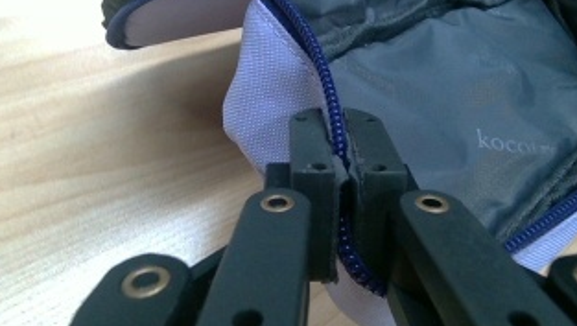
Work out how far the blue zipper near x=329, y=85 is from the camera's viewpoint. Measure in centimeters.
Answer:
10.9 cm
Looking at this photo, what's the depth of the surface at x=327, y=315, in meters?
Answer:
0.168 m
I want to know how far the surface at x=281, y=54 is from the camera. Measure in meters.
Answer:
0.127 m
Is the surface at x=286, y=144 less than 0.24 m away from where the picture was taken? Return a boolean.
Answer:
true
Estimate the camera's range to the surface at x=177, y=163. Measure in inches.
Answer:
7.4 in
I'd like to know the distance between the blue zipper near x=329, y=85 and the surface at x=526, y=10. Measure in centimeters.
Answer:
16.2 cm
